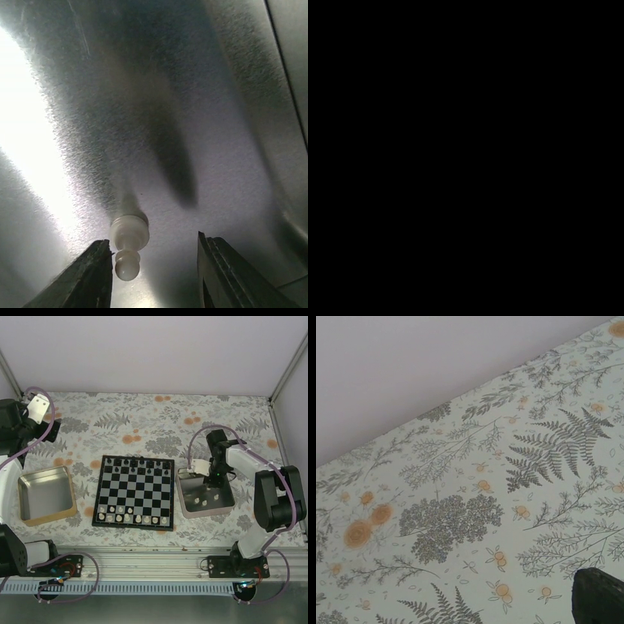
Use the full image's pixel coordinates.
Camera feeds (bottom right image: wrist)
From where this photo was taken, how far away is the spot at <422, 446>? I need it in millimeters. 479 mm
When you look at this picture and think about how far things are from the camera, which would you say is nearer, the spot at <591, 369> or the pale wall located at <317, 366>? the pale wall located at <317, 366>
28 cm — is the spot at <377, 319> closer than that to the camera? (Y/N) N
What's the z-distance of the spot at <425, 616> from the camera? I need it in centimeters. 34 cm
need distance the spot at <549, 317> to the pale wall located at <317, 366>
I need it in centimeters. 35 cm
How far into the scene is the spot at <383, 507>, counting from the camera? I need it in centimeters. 43 cm
